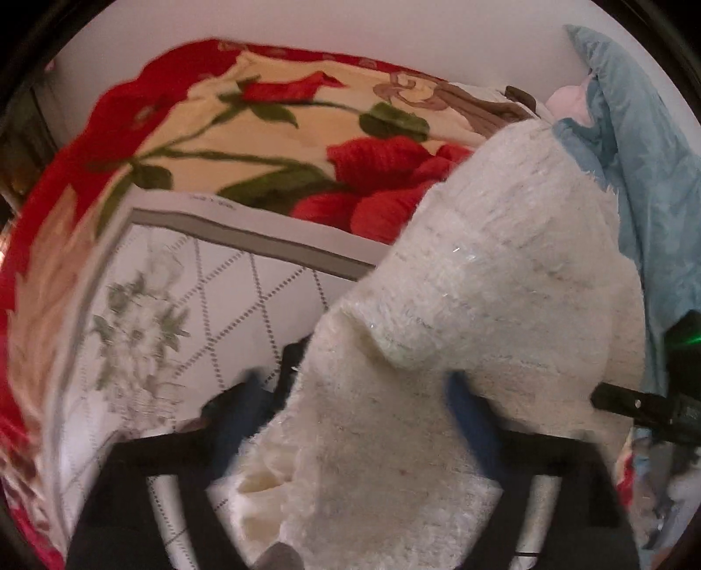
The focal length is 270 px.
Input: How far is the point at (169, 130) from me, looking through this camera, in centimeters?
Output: 30.9
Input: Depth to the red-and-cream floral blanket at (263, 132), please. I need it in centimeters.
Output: 33.0
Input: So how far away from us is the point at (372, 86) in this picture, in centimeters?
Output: 42.8
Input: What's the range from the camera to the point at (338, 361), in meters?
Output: 0.112
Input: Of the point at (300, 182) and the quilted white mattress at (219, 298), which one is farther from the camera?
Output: point at (300, 182)
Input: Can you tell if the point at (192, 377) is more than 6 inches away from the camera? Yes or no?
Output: Yes.
